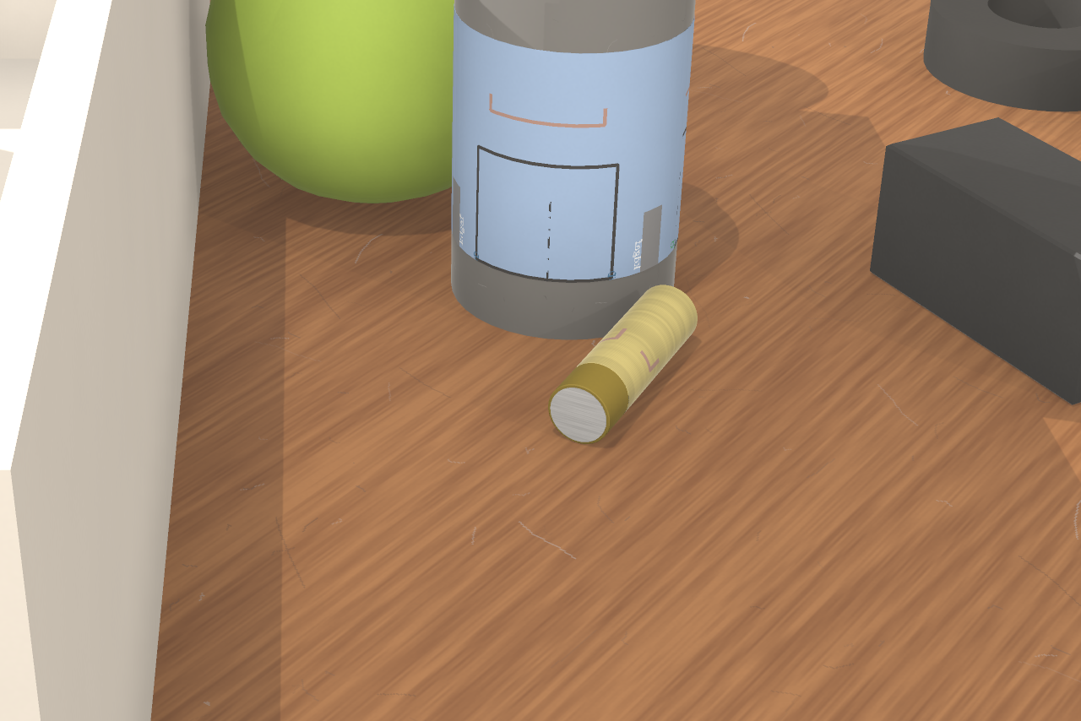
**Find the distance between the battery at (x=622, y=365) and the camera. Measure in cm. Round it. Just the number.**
43

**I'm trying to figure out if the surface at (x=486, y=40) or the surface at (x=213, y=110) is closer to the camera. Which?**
surface at (x=486, y=40)

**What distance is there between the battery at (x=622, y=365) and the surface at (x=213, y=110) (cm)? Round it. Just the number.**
19

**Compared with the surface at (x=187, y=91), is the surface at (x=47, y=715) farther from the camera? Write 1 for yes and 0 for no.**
0

